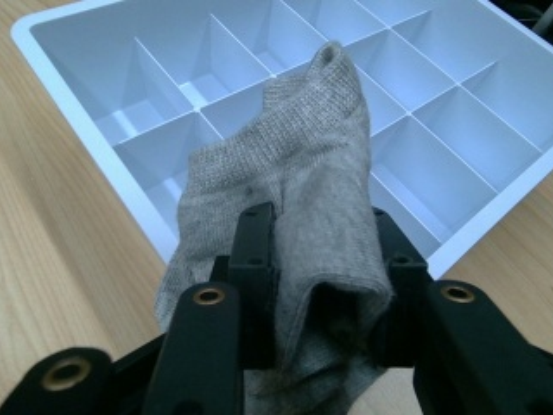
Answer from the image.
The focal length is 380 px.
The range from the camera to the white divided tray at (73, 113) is 18 cm.
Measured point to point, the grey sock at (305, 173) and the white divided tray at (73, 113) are 13 cm apart.
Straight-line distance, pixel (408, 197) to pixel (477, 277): 7 cm.
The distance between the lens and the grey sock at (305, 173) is 10 cm.
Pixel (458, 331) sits 6 cm from the camera.
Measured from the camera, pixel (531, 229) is 29 cm away.
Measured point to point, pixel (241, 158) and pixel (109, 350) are 15 cm apart.
